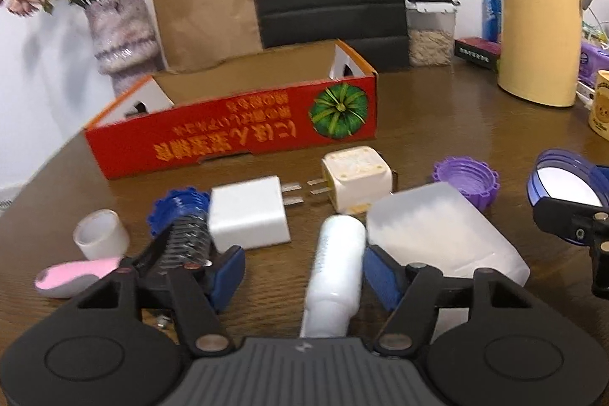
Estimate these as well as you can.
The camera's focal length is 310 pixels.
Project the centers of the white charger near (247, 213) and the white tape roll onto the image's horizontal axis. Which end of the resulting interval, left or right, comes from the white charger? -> Right
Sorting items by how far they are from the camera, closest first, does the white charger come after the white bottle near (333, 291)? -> Yes
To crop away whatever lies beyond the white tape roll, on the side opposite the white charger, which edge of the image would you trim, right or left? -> Left
